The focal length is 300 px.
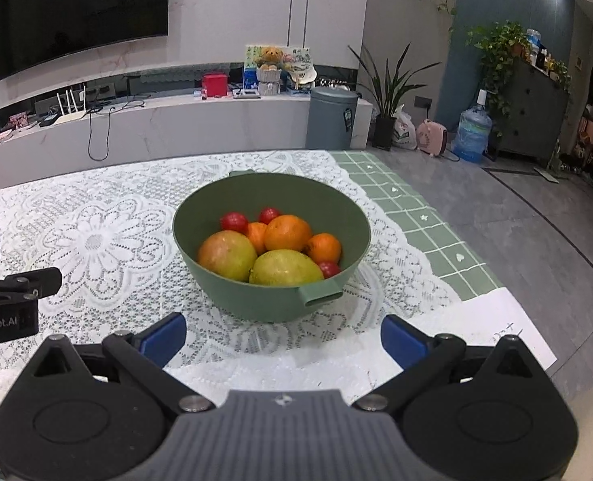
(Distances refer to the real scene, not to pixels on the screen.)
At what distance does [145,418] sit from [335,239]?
0.981ft

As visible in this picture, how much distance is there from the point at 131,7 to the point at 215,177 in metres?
1.470

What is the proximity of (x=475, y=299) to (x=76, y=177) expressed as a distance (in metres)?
0.744

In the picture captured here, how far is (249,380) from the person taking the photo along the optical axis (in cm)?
24.1

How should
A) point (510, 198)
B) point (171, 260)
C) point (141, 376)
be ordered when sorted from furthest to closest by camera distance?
point (510, 198) > point (171, 260) > point (141, 376)

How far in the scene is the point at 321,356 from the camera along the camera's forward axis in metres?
0.266

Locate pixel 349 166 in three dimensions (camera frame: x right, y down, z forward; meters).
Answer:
(0.112, -0.155, 0.614)

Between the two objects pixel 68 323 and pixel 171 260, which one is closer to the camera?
pixel 68 323

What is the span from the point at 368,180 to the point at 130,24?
1.590 metres

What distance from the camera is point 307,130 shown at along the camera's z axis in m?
1.623

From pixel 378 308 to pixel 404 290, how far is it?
0.158 feet

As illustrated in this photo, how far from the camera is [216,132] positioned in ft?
5.143

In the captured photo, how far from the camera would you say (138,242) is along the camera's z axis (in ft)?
1.202

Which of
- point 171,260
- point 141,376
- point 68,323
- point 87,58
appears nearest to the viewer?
point 141,376

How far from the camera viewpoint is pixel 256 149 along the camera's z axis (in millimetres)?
1688

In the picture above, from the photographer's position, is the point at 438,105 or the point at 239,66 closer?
the point at 239,66

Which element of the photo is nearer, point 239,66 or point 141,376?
point 141,376

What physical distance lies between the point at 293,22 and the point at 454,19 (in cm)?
131.2

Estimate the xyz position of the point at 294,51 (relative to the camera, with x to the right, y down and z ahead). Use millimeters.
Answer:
(-4, -1154, 1594)

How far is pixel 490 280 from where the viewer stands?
14.37 inches

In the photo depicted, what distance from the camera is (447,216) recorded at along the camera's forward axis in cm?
133.8

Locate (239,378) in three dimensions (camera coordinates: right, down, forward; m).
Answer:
(-0.049, 0.120, 0.242)

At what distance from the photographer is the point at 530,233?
1.310 meters
